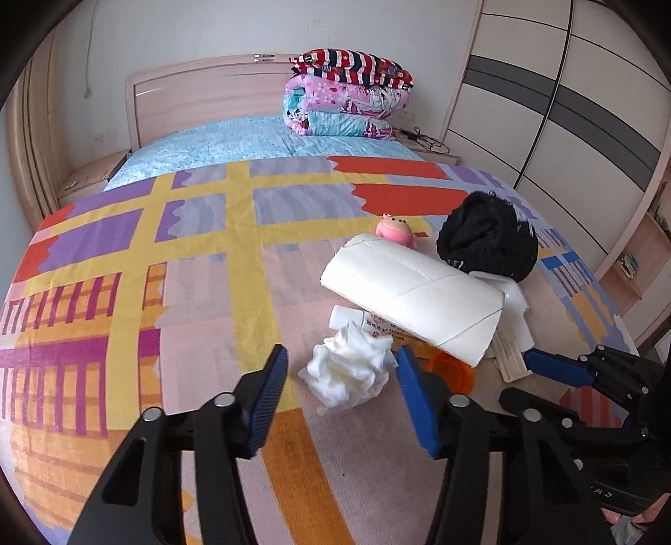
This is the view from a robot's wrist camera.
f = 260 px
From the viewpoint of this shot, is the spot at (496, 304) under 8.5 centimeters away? No
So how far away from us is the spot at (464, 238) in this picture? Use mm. 178 millimeters
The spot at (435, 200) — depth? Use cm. 28.1 centimeters
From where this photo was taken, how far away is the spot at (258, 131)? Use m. 1.168 meters
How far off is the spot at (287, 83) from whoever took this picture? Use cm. 116.2 centimeters
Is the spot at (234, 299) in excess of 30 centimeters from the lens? No
